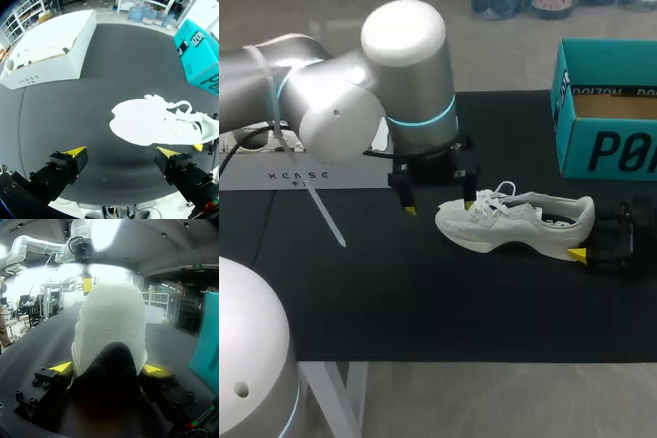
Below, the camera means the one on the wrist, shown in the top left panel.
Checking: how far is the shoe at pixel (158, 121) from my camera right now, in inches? 6.2
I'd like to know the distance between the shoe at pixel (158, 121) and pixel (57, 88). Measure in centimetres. 27.5
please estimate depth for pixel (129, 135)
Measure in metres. 0.179
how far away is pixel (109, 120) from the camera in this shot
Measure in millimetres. 233
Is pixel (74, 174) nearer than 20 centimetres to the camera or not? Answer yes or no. Yes.
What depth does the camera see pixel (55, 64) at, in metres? 0.186
